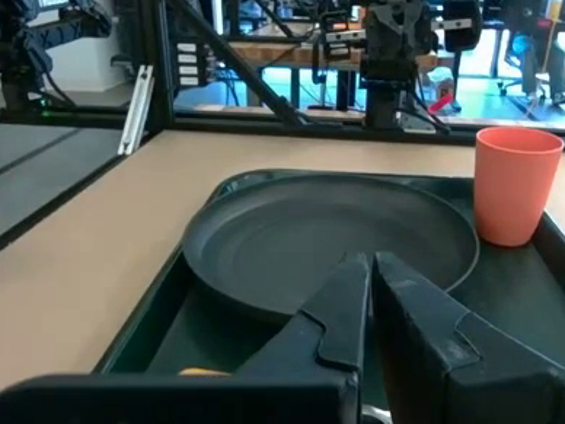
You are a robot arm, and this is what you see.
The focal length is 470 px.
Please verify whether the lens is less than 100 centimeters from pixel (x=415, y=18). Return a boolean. true
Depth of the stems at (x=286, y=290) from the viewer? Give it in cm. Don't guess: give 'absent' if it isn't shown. absent
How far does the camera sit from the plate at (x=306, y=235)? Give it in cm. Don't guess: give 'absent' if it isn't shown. 47 centimeters
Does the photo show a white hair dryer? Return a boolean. false
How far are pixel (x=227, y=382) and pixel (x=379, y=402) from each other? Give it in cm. 28 centimeters
